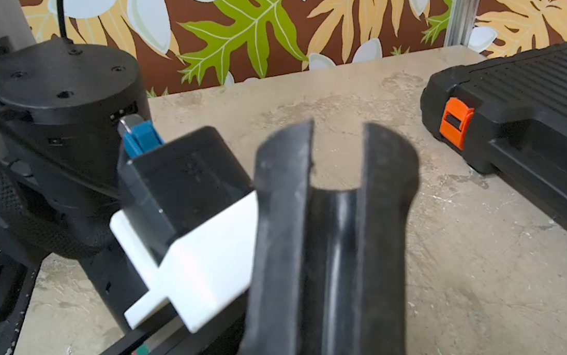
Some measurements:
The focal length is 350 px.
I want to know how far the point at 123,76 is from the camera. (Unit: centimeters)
16.7 centimeters
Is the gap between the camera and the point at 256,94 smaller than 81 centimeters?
yes
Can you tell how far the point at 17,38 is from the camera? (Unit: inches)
7.2 inches
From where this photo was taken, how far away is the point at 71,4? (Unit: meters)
0.545 meters
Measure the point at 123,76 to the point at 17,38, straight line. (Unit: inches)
2.5 inches
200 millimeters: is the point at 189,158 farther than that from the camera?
no
